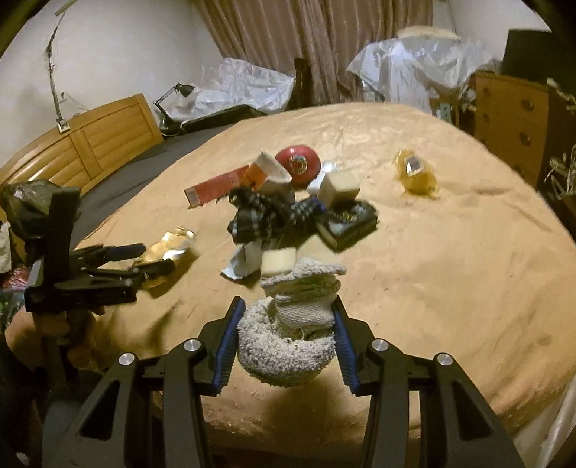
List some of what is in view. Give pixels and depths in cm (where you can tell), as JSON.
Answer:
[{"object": "gold wrapper", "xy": [171, 244]}, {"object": "black box", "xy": [348, 223], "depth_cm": 24.2}, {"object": "grey-white rolled sock", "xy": [290, 335], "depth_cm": 9.7}, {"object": "checked dark cloth", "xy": [260, 216], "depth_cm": 21.9}, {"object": "yellow wrapper", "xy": [415, 172], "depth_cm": 27.3}]

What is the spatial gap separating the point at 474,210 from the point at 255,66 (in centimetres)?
252.9

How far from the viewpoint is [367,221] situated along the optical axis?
24.3cm

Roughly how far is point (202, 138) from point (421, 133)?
3.552ft

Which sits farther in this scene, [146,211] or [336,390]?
[146,211]

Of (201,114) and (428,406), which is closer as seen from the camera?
(428,406)

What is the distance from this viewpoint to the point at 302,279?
0.100 m

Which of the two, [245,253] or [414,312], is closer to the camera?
[414,312]

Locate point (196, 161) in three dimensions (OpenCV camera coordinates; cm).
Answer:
(-31.9, -25.7, 72.4)

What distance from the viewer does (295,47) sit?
5.902 feet

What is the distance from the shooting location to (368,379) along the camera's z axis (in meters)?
0.059

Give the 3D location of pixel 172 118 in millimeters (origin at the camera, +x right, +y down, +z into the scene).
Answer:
(-977, -993, 1584)

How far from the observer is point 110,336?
0.192 m

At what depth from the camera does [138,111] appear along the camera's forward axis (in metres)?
1.316

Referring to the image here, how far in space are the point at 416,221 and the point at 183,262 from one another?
30.3cm

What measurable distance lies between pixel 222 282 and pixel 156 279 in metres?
0.075

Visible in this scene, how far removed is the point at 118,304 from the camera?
140 millimetres

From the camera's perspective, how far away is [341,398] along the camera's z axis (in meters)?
0.126
